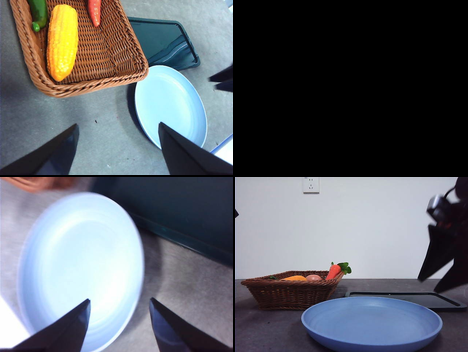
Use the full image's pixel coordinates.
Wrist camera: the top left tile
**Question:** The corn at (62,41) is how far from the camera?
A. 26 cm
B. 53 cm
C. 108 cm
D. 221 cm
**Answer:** A

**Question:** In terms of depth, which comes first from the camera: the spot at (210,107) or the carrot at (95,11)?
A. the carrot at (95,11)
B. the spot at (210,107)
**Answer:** A

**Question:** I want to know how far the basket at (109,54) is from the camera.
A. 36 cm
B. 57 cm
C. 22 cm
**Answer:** A

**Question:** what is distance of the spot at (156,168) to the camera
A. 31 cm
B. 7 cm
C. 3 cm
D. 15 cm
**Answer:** A

